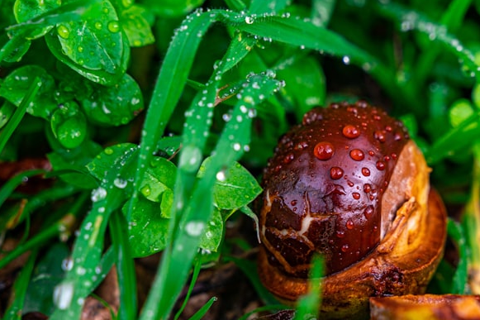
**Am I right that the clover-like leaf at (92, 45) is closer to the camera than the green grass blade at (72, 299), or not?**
no

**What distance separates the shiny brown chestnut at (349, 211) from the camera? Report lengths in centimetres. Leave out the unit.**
15.0

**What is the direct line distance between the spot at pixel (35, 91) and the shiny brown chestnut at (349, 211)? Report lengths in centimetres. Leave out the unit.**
6.1

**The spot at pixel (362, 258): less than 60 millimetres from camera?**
no

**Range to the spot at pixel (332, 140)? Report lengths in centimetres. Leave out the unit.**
15.4

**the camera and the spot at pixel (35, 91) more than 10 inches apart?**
no

